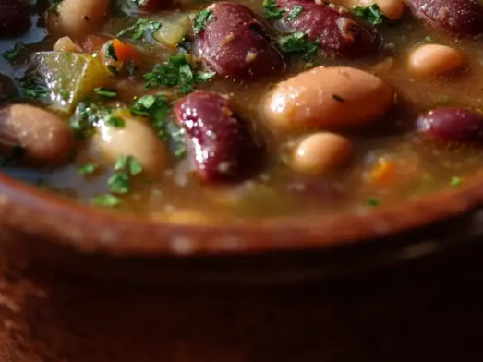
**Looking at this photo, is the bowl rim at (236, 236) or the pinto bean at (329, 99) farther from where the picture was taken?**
The pinto bean.

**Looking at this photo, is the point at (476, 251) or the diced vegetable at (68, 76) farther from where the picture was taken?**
The diced vegetable at (68, 76).

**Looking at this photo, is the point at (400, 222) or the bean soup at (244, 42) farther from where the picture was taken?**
The bean soup at (244, 42).

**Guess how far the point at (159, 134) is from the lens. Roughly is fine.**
25 cm.

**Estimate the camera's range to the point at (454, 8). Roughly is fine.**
27 cm.

